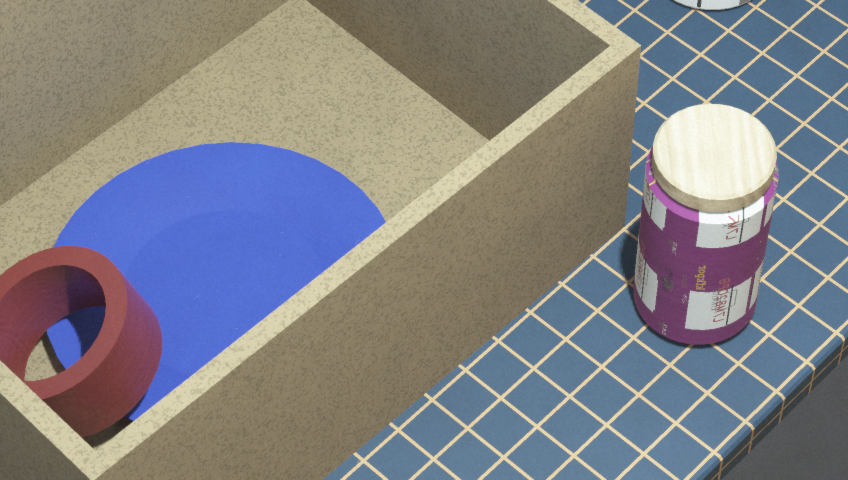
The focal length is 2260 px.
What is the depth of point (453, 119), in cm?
145.7
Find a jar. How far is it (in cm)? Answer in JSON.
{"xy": [704, 223], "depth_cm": 125.1}
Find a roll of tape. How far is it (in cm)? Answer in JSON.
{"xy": [113, 353], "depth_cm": 126.3}
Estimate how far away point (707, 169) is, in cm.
124.8
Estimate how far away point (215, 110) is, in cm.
146.5
